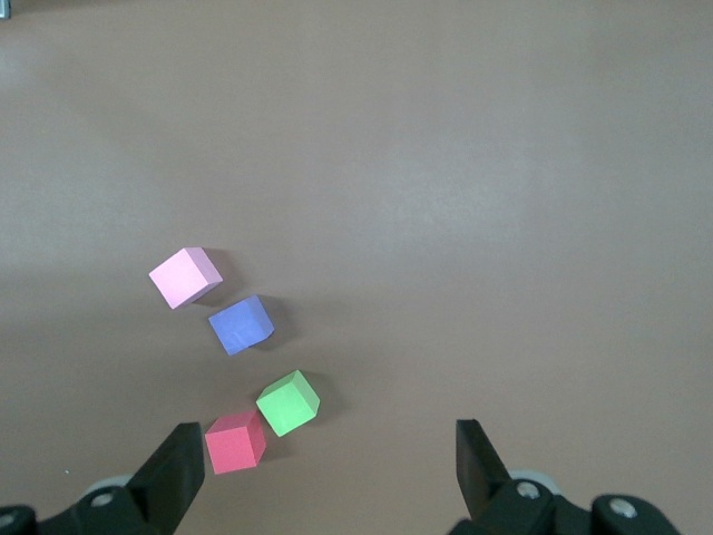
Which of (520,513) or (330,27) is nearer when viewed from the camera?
(520,513)

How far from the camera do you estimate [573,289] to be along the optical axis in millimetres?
618

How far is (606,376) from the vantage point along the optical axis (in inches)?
24.65

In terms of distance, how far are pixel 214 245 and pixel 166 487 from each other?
1.793ft

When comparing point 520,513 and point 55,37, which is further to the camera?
point 55,37

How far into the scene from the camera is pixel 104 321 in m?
0.649

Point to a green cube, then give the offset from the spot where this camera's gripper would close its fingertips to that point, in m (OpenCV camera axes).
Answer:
(289,402), offset (-0.085, 0.122, 0.422)

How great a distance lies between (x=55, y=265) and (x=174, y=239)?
0.625 feet

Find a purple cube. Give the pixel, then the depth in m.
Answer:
(241, 324), 0.581 m

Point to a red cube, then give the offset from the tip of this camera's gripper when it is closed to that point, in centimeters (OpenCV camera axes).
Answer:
(235, 441), offset (-15.9, 17.8, 42.7)

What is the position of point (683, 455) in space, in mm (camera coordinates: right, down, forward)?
(478, 274, 630)

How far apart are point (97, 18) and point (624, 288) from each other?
0.853 metres

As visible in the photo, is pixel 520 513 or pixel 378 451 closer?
pixel 520 513

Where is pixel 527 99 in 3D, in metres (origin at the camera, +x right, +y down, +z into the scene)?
(0.236, -0.238, 0.601)

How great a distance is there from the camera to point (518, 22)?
59.5cm

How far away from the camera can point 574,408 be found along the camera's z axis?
631 millimetres

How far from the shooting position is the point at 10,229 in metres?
0.644

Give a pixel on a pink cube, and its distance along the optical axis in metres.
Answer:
(184,278), 0.576 metres

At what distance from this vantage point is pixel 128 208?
63.5cm

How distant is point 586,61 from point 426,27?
22.9 cm

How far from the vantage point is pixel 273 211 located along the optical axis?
2.055 ft
